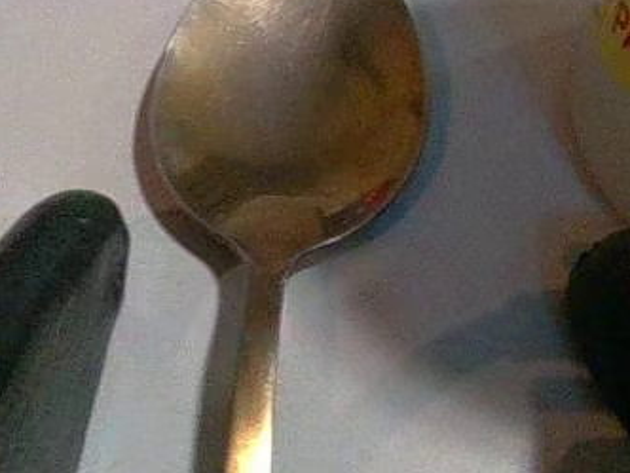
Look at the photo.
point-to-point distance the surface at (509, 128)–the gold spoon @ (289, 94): 4 centimetres
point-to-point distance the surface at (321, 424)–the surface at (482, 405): 2 centimetres
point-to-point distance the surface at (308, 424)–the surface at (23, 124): 6 centimetres
